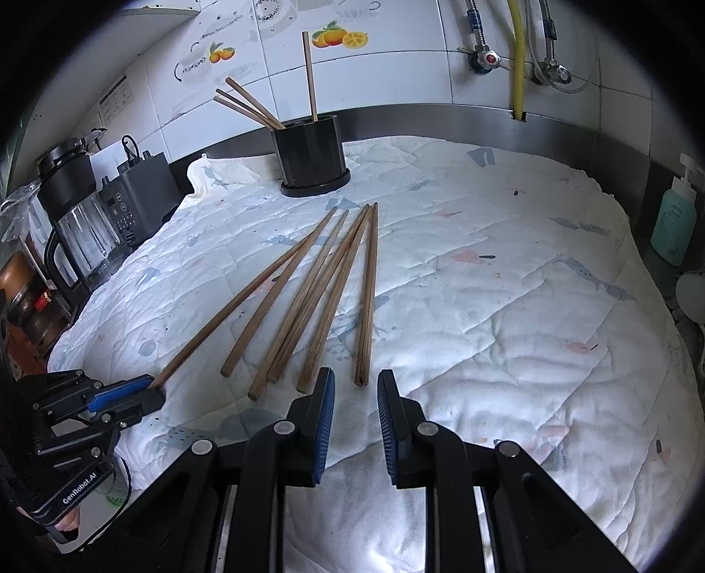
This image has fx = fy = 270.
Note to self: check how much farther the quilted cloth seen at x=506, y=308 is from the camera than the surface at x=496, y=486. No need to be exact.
around 11 cm
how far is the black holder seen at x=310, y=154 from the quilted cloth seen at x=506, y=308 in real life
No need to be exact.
around 32 cm
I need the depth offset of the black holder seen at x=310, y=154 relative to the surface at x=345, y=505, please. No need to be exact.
around 24 cm
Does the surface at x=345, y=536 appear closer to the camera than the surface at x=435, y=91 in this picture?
yep
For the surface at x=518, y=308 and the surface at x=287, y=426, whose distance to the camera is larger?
the surface at x=518, y=308
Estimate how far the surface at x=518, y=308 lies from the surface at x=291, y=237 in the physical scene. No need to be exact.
around 23 cm
